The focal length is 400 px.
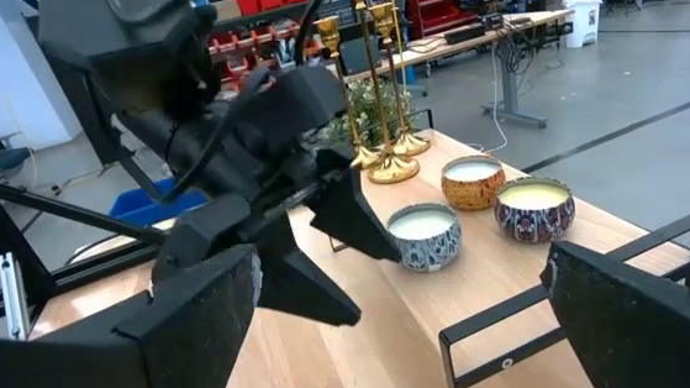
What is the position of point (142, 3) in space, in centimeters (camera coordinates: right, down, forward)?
(-9.8, -9.2, 19.5)

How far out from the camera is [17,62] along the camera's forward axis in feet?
15.65

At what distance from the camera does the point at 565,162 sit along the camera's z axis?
8.012 ft

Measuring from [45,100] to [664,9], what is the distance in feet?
26.99

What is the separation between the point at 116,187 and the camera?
4104 mm

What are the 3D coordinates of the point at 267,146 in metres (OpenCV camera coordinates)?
(-0.046, -0.028, 0.240)

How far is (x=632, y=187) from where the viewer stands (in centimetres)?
203.4

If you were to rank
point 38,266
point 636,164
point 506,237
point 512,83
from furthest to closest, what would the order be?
point 512,83, point 636,164, point 38,266, point 506,237

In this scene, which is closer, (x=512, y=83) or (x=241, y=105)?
(x=241, y=105)

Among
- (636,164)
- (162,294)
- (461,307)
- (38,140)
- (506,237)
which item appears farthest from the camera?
(38,140)

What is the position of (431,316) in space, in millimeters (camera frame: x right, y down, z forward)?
(62, 87, 283)

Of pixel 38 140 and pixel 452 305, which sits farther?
pixel 38 140

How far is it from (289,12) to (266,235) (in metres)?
2.35

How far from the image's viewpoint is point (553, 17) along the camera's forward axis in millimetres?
2732

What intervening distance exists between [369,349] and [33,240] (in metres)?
3.93

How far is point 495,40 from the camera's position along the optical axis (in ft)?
8.61

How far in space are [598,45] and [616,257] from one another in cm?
557.4

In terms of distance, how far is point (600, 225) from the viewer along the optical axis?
0.32 meters

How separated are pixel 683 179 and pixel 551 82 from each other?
214.8cm

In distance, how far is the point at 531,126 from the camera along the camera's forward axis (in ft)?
10.00

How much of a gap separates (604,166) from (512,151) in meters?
0.60

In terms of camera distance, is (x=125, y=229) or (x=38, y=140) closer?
(x=125, y=229)

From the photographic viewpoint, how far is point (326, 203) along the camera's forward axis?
0.31 m
